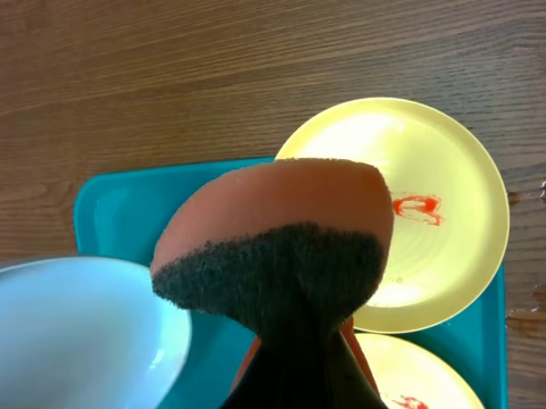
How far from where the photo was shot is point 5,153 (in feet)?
1.533

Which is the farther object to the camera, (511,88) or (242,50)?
(242,50)

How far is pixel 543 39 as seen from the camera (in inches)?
9.74

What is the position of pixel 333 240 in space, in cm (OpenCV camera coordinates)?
(1.1, 0.6, 6.5)

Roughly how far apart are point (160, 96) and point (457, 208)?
0.293 m

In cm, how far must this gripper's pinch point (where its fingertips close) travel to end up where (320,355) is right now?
2.7

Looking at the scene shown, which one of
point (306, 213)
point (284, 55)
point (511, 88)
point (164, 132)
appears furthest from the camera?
point (164, 132)

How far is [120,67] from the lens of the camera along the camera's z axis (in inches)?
15.32

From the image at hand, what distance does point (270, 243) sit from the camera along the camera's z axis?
66 mm

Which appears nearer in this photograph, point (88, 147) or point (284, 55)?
point (284, 55)

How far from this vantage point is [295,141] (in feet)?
0.945

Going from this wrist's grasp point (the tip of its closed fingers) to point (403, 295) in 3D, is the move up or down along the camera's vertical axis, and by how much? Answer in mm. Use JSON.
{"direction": "down", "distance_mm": 41}

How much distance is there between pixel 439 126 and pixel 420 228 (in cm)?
8.0

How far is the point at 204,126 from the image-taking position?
360 mm

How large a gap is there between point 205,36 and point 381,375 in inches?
13.58

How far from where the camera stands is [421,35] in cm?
27.8

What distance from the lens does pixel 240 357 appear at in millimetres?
371

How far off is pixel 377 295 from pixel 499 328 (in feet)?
0.315

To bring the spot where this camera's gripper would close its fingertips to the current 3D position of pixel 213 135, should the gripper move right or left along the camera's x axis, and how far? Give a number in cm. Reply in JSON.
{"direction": "left", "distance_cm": 6.3}

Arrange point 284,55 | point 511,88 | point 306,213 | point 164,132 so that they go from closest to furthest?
point 306,213
point 511,88
point 284,55
point 164,132

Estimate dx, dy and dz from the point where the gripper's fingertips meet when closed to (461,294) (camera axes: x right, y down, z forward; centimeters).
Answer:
(13.7, 3.5, 17.7)

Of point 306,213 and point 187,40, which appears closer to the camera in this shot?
point 306,213

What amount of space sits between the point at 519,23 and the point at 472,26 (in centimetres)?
3.1

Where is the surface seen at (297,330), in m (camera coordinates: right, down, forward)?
(0.005, 0.023, 0.067)

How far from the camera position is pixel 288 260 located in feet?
0.215

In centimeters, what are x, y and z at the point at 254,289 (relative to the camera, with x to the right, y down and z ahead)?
(-0.3, 1.5, 6.8)

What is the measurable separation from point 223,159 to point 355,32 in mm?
162
